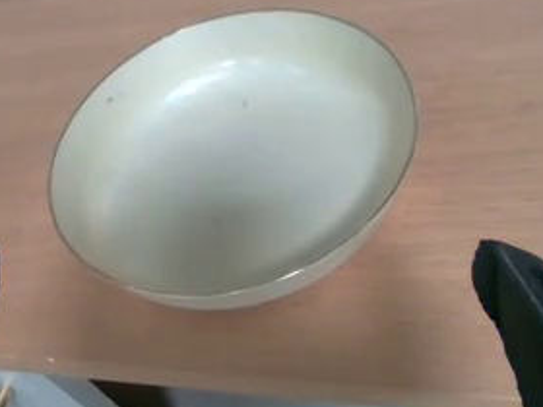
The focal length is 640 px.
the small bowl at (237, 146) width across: 149 mm.
